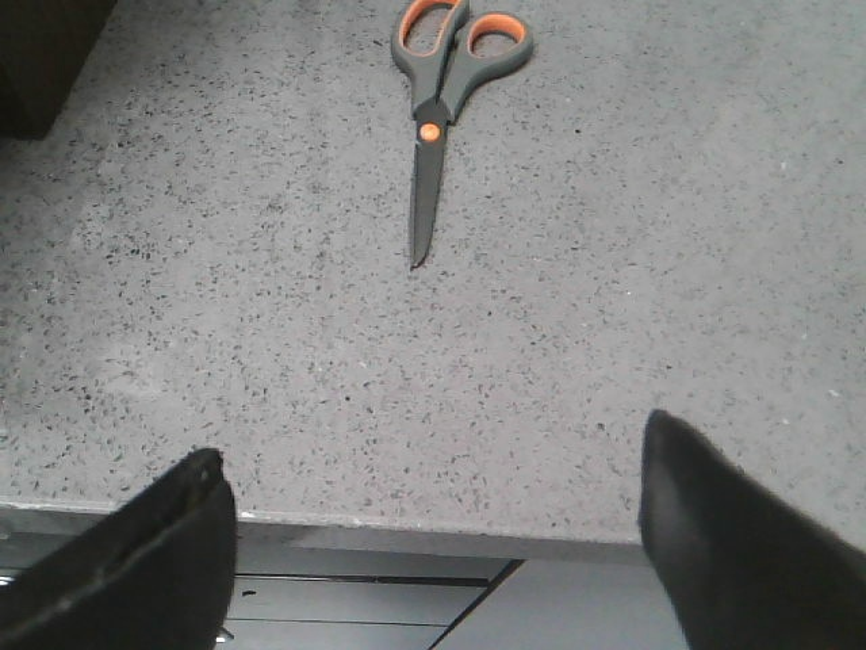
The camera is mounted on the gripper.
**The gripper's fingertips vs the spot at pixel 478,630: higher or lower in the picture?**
higher

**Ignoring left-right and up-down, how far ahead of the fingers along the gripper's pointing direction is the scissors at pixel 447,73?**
about 11.7 inches

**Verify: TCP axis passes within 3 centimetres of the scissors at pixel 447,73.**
no

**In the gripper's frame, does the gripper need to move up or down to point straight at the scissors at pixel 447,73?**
up

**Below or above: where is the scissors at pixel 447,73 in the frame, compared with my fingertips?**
above

